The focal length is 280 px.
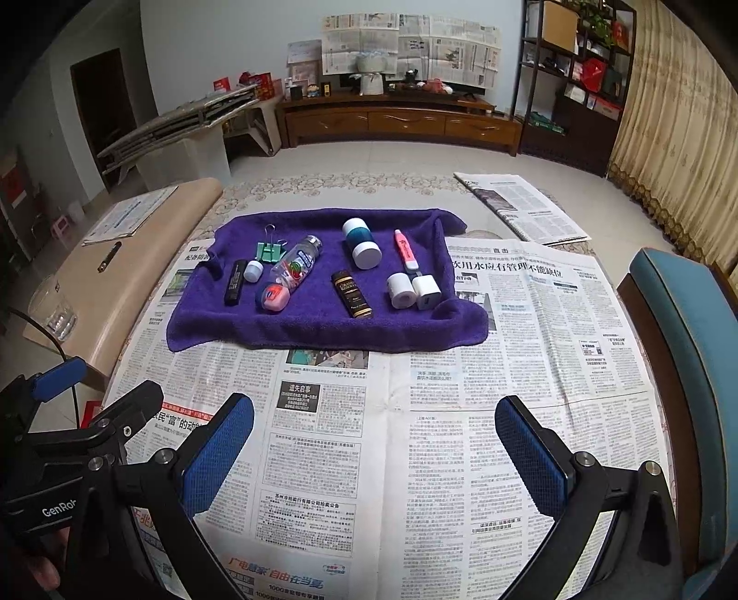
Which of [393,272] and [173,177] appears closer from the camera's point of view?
[393,272]

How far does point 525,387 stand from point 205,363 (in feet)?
1.197

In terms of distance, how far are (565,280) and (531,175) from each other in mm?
1729

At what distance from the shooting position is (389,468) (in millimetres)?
227

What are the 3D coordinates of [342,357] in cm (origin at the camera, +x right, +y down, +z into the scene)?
(-3.3, 4.5, 29.7)

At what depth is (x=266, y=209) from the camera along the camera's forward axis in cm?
49.2

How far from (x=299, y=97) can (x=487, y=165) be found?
4.766ft

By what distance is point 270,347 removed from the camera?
0.305 metres

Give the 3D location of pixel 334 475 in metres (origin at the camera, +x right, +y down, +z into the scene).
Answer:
(-0.036, 0.142, 0.223)

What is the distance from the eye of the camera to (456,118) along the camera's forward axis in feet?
5.399

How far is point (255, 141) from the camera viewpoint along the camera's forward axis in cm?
169.8

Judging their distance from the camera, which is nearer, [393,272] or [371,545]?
[371,545]

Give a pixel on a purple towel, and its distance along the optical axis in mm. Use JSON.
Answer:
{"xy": [318, 323], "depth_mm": 281}

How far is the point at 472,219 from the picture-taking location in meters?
0.459

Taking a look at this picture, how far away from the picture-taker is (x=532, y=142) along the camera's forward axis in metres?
1.744

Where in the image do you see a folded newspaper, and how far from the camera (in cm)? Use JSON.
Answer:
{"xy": [517, 208], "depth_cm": 48.6}

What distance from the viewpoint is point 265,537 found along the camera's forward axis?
7.16 inches

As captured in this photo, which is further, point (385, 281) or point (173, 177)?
point (173, 177)

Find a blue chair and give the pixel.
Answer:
[683,333]

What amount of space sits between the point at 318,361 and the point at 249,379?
3.13 inches
